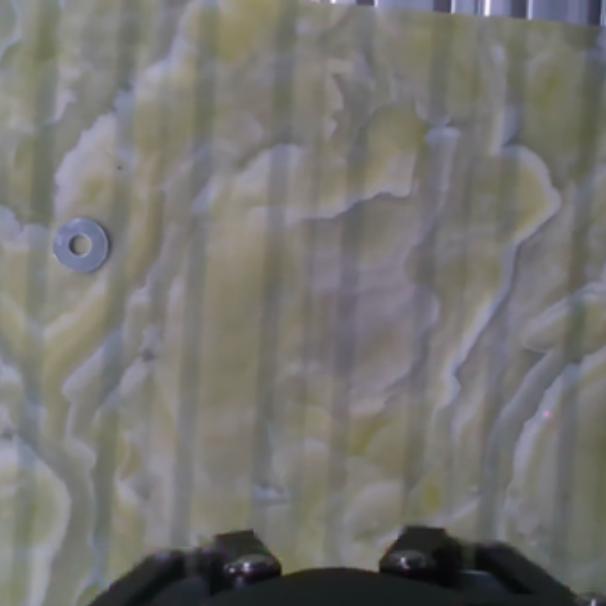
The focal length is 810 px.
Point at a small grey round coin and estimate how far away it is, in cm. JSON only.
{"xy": [81, 240], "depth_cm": 41.6}
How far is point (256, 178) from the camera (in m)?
0.418
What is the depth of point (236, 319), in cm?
41.9
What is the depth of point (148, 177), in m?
0.416
